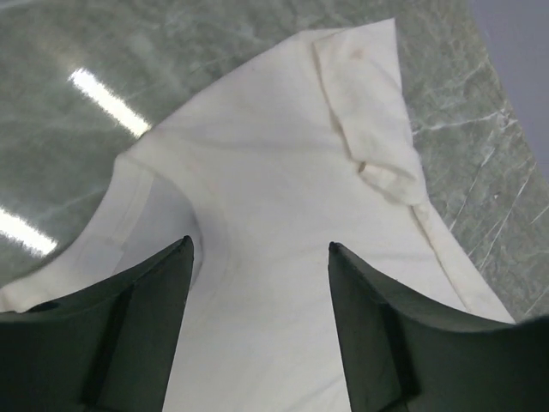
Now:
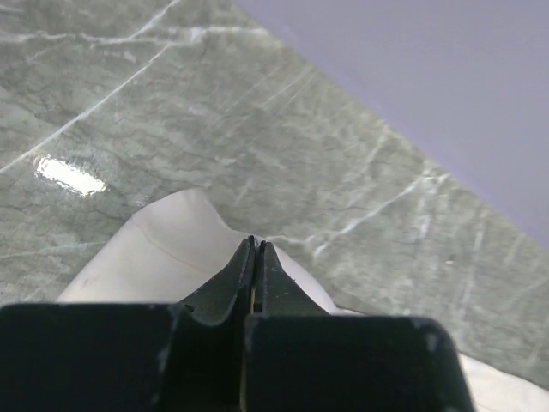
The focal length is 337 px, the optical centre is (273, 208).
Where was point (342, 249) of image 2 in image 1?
[427, 142]
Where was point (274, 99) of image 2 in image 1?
out of view
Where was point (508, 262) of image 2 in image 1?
[535, 220]
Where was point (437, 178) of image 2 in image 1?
[508, 120]
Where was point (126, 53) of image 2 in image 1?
out of view
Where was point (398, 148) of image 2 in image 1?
[489, 79]
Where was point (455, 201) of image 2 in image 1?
[514, 146]
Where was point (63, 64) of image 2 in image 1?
out of view
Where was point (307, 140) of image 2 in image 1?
[430, 37]
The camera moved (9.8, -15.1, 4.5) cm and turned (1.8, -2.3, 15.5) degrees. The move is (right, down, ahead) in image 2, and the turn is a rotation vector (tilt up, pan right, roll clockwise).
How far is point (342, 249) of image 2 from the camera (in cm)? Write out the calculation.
Match in image 1: (427, 142)
Lens distortion: small
Corrected for the turn = (427, 142) rotated by (-1.8, 2.3, -15.5) degrees = (420, 111)
Disparity in y = 111 - 249 = -138 px
Pixels from centre = 111 - 208 = -97 px
Depth = (focal length * move down - pixels from centre * move ahead) / disparity = (337 * (-15.1) - (-97) * 4.5) / (-138) = (-5088.7 - (-436.5)) / (-138) = -4652.2 / (-138) = 33.7 cm
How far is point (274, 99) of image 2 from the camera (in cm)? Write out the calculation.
Match in image 1: out of view, so can't triangulate
Depth by eye ~ 29.9 cm
